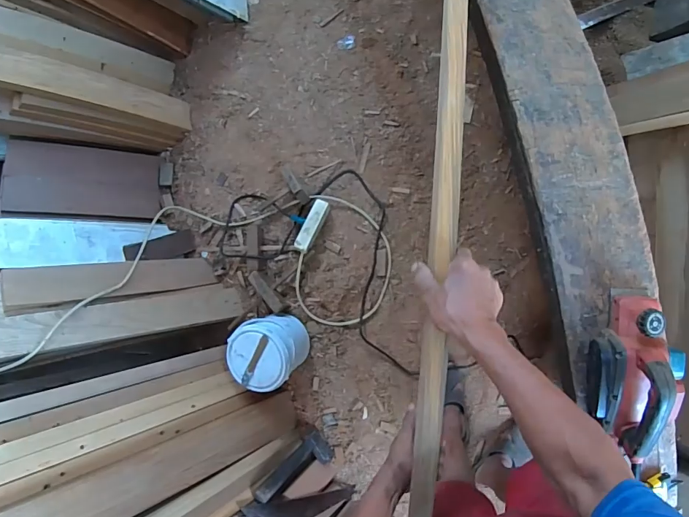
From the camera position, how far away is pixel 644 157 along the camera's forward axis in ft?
3.06

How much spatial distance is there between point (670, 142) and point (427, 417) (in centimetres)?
86.1

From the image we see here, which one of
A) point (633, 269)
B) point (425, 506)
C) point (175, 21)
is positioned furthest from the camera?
point (175, 21)

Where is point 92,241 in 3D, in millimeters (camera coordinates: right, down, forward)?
(-734, -61, 1158)

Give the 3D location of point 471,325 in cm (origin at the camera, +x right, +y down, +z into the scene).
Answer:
(14.1, 7.4, 48.6)

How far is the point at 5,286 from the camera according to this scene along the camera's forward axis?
0.82m

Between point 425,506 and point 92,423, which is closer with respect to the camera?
point 425,506

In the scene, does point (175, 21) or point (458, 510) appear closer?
point (458, 510)

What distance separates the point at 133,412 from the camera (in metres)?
0.92

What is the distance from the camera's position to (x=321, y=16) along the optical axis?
141.6 centimetres

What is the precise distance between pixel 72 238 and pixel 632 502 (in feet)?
4.33

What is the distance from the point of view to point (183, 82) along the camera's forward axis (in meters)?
1.49

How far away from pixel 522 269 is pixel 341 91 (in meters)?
0.79

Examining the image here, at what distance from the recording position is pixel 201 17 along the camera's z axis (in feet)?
4.83

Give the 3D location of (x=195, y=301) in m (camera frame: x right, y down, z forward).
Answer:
(-0.435, 0.117, 1.258)

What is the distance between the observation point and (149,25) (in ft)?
4.34

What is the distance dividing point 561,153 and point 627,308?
0.869 feet

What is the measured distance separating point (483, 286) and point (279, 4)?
140.7 centimetres

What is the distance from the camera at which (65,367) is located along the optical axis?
3.161 feet

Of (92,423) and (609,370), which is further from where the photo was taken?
(92,423)

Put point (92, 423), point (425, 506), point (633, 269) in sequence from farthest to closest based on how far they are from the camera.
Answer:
1. point (92, 423)
2. point (633, 269)
3. point (425, 506)

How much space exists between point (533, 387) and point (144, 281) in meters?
1.05

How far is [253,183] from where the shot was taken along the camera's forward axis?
4.629 feet
